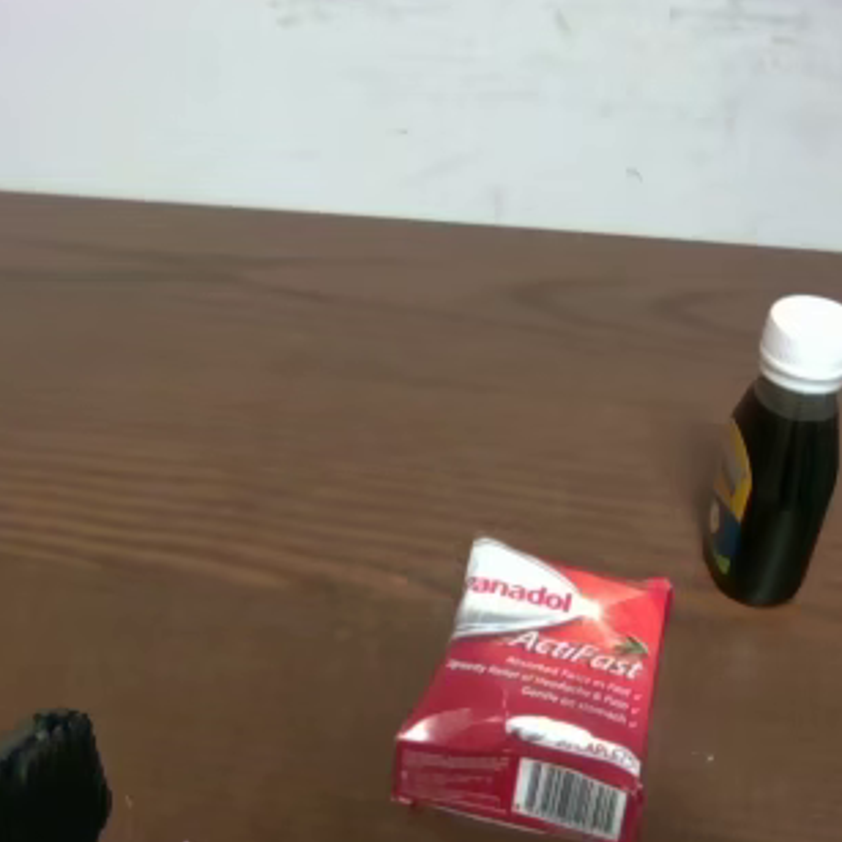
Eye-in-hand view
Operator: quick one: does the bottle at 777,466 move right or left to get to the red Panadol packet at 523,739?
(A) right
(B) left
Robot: B
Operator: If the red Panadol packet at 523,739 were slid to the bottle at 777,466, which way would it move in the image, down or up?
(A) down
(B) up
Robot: B
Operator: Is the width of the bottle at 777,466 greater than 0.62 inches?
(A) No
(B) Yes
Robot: B
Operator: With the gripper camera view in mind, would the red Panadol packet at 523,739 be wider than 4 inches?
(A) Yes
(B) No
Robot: B
